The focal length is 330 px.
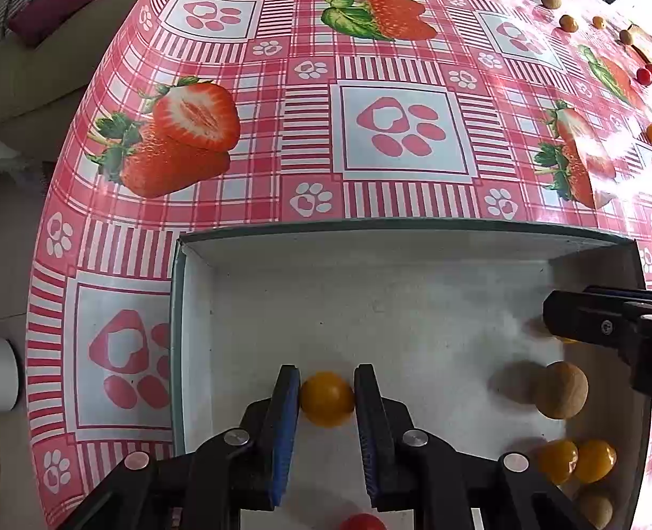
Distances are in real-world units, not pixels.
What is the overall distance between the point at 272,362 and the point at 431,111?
0.159 metres

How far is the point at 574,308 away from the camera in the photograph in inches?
4.07

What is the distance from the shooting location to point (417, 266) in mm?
140

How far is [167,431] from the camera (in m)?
0.122

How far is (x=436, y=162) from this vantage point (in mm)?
160

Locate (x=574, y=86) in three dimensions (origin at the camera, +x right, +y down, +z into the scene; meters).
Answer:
(0.203, -0.152, 0.185)

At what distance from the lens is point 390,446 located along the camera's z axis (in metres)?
0.075

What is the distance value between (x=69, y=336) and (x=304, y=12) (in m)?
0.259

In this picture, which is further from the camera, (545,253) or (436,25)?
(436,25)

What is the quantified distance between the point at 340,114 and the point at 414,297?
0.106 meters

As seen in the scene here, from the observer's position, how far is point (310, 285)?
0.139m

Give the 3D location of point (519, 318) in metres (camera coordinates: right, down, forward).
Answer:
(0.090, 0.023, 0.134)

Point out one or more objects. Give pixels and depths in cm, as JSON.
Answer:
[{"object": "brown longan", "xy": [560, 390], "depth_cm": 10.3}, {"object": "yellow cherry tomato", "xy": [326, 400], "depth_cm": 11.1}, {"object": "shallow white box", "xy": [377, 308], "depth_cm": 13.6}]

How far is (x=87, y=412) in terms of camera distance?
10.2 centimetres

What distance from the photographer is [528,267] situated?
0.140m

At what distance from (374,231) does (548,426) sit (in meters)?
0.126

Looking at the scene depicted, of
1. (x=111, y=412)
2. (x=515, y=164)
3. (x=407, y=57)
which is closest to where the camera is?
(x=111, y=412)

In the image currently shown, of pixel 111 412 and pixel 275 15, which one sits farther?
pixel 275 15
